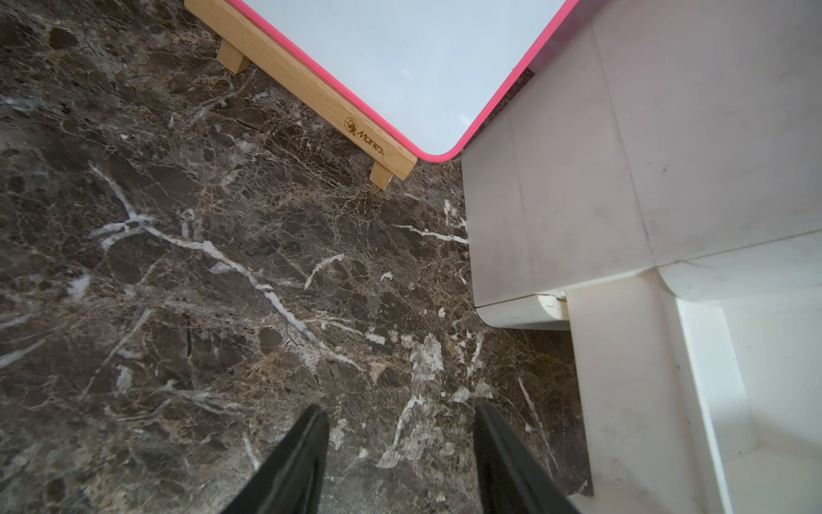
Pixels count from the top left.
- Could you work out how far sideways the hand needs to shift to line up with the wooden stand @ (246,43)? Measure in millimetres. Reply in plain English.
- 110 millimeters to the left to line up with the wooden stand @ (246,43).
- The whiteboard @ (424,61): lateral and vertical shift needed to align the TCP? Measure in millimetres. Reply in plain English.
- 16 millimeters to the right and 111 millimeters up to line up with the whiteboard.
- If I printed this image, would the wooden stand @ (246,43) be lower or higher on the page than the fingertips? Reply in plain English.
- The wooden stand @ (246,43) is higher in the image.
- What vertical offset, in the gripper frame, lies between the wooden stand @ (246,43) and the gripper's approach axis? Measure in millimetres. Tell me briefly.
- Move 122 millimeters up.
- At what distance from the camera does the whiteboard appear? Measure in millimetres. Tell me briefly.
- The whiteboard sits about 202 millimeters away.
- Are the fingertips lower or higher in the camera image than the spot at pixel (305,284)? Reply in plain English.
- The fingertips are lower in the camera image.
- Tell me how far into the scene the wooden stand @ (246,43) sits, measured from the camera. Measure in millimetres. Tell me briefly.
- The camera is 204 millimeters from the wooden stand @ (246,43).
